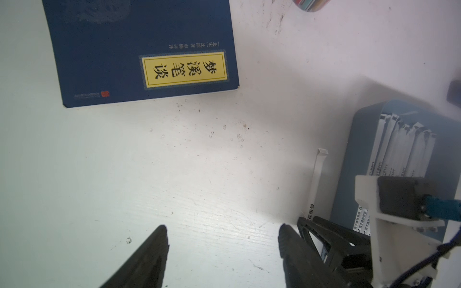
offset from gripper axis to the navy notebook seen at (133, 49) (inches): left 3.9; up 3.7
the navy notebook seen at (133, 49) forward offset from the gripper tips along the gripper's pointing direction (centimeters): 13.2
